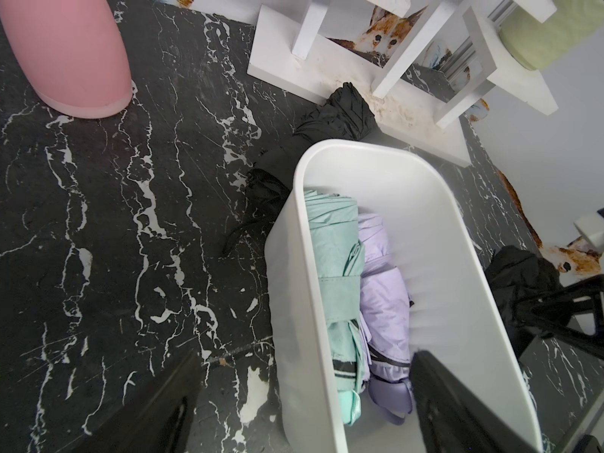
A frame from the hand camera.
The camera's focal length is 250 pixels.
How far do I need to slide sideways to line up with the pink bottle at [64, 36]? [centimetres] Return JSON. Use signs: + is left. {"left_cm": 18.7}
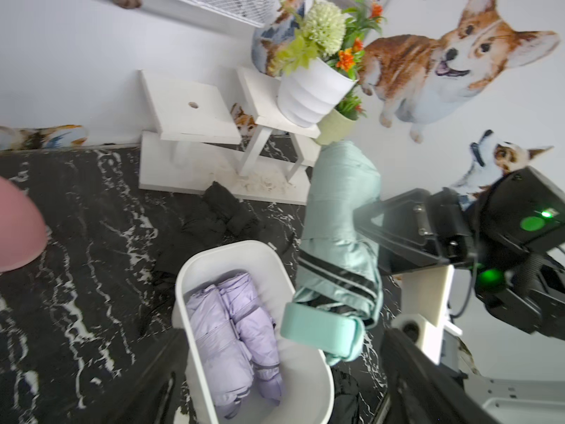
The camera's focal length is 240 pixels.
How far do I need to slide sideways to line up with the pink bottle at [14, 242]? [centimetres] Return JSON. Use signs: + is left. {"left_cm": 33.6}
